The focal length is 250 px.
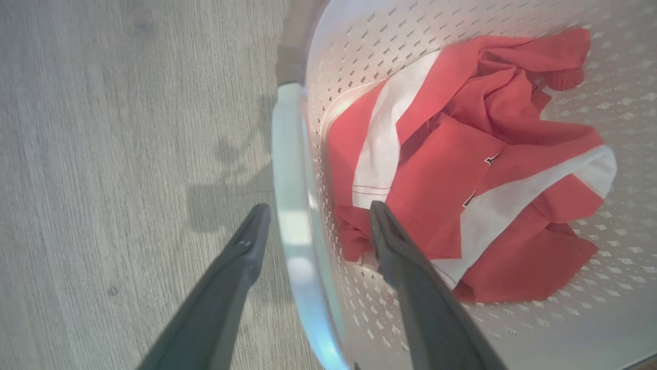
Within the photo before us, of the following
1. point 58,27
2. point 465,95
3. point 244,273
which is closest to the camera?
point 244,273

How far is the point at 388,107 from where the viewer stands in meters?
0.191

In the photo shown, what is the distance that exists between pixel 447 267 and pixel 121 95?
12.50 inches

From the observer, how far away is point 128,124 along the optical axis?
228 millimetres

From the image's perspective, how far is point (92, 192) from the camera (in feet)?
0.752

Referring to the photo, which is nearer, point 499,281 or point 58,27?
point 499,281

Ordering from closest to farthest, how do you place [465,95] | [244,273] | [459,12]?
[244,273] < [459,12] < [465,95]

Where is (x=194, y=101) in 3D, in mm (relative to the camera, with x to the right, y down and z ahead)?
(-124, -71, 233)

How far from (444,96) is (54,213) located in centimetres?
36.2

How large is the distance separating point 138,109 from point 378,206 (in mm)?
247

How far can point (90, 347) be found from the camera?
24.0cm

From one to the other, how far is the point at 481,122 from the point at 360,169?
9.6 cm

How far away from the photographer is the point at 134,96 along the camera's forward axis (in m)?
0.227

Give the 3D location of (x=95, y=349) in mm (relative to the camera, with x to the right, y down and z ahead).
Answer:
(-237, 176, 240)

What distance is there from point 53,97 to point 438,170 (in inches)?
13.62

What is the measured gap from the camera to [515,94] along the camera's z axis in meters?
0.187

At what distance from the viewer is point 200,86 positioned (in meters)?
0.232

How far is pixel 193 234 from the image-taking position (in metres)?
0.241

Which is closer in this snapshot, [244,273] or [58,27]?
[244,273]

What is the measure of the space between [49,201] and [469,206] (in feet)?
1.228

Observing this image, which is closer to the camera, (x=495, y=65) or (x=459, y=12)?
(x=459, y=12)

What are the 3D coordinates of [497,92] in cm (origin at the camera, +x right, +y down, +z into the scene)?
(12.7, -6.4, 18.5)

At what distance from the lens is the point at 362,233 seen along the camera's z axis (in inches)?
8.07
